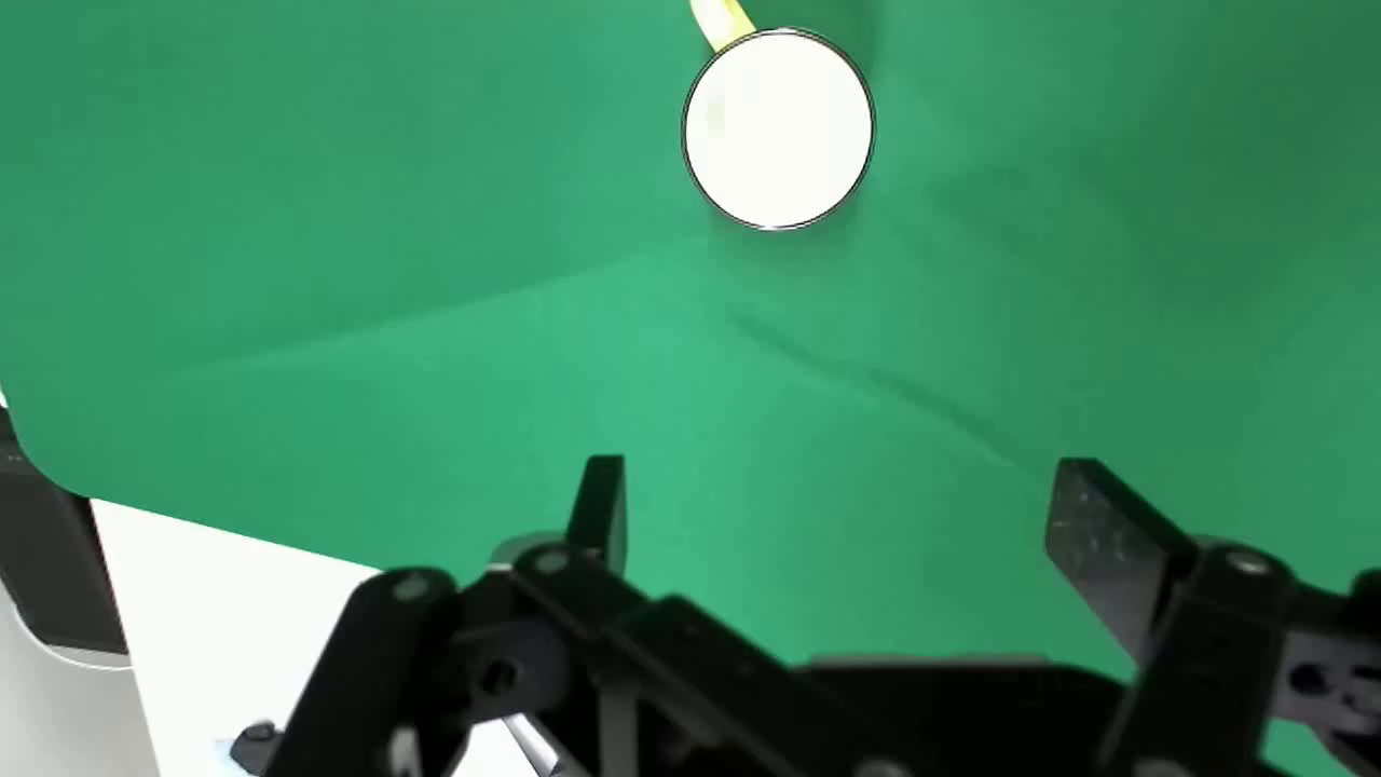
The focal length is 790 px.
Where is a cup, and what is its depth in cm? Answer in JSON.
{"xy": [807, 165], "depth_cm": 41.0}
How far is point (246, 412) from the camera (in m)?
0.65
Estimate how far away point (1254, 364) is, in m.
0.51
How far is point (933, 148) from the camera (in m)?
0.47
